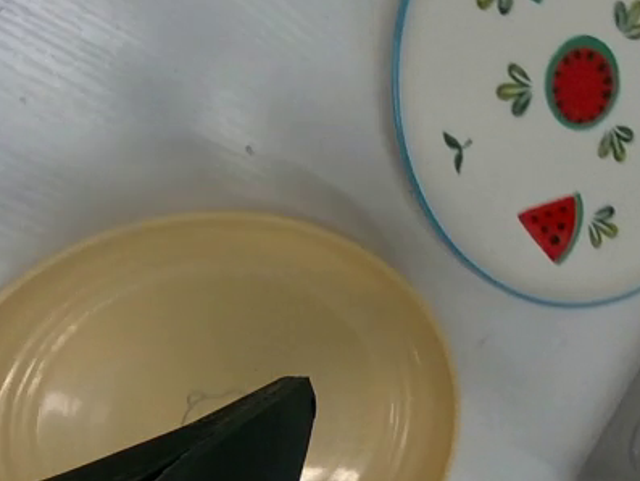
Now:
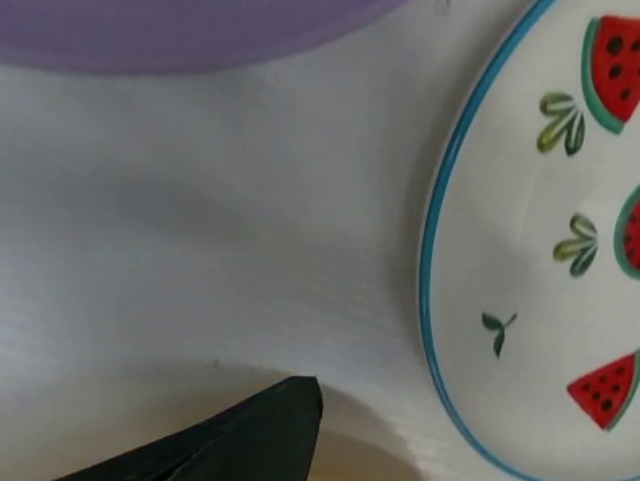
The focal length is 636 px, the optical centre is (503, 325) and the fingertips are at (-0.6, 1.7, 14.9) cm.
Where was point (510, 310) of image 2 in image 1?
[465, 135]
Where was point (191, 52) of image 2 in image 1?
out of view
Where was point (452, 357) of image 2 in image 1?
[424, 168]
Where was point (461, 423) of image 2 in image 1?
[438, 226]
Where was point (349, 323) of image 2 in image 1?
[343, 128]
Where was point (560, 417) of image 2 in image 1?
[516, 241]
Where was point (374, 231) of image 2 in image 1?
[358, 56]
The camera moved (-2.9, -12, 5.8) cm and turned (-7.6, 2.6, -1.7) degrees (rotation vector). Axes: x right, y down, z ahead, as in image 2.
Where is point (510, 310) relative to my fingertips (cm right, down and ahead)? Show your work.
Match in image 1: (465, 135)
Lens distortion: small
Without the rotation = (465, 135) rotated by (7.6, -2.6, 1.7) degrees = (440, 36)
Shift in y = 36 - 310 = -274 px
Pixels from centre = 36 - 325 = -289 px
Depth = (focal length * move down - pixels from centre * move ahead) / shift = (636 * (-12) - (-289) * 5.8) / (-274) = (-7632 - (-1676.2)) / (-274) = -5955.8 / (-274) = 21.7 cm
Right of the camera = (x - centre x) * depth / focal length = (510 - 503) * 21.7 / 636 = 0.2 cm
Down from the camera = (y - centre y) * depth / focal length = (310 - 325) * 21.7 / 636 = -0.5 cm
From the fingertips = (right, down, depth) - fingertips = (0.2, -0.5, 21.7) - (-0.6, 1.7, 14.9) = (0.8, -2.2, 6.8) cm
Between the fingers? no
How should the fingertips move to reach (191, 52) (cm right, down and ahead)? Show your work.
Match in image 1: out of view, so can't triangulate
Depth: about 13.4 cm
Right of the camera = (x - centre x) * depth / focal length = (191 - 503) * 13.4 / 636 = -6.6 cm
Down from the camera = (y - centre y) * depth / focal length = (52 - 325) * 13.4 / 636 = -5.8 cm
From the fingertips = (right, down, depth) - fingertips = (-6.6, -5.8, 13.4) - (-0.6, 1.7, 14.9) = (-6.0, -7.5, -1.5) cm
Between the fingers? no
